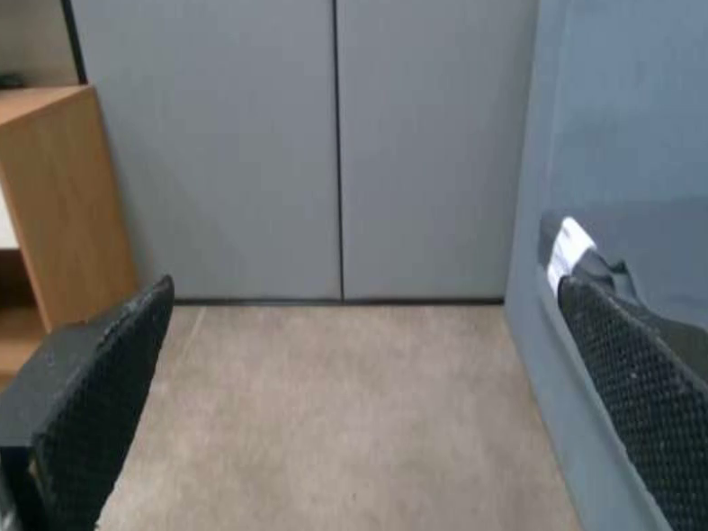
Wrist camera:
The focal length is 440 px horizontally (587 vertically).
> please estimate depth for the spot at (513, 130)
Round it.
Roughly 106cm.
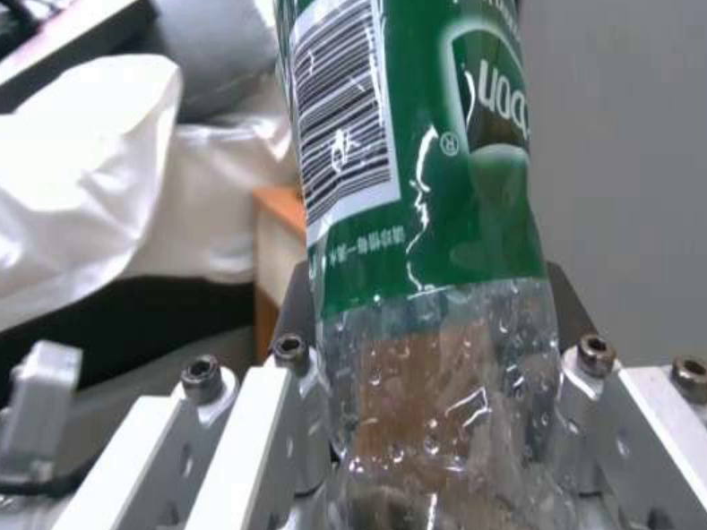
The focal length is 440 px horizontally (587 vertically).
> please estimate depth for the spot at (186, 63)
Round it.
Roughly 84cm.
